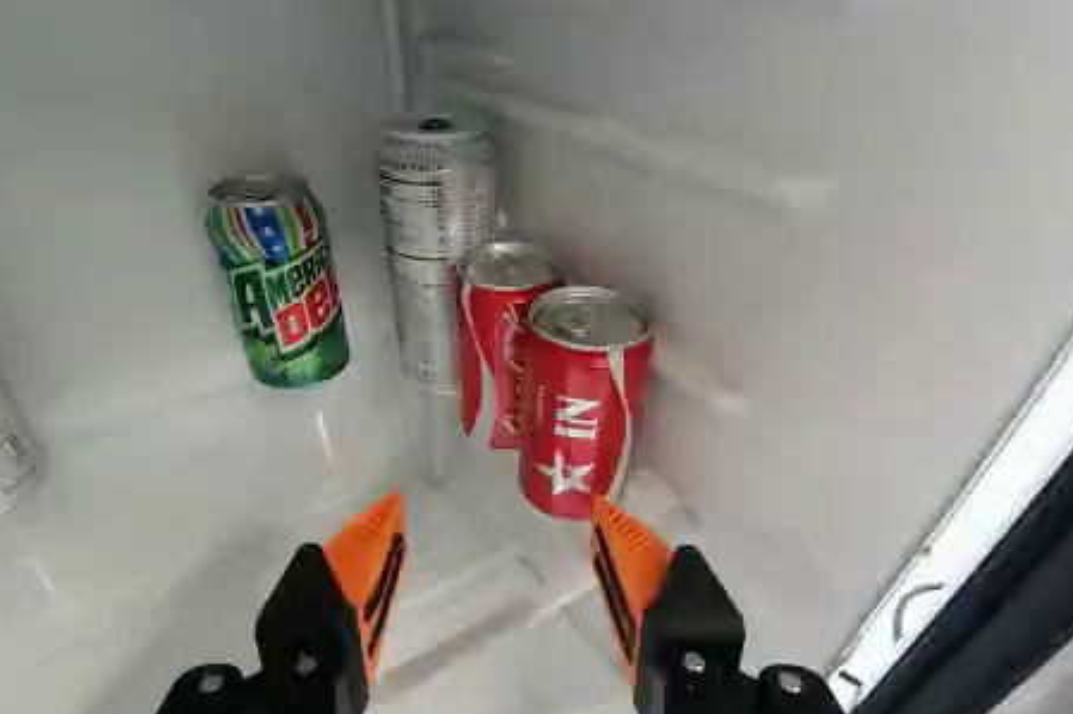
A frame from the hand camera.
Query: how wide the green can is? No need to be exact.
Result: about 6cm
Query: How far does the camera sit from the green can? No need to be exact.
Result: about 30cm
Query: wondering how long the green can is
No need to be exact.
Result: about 13cm
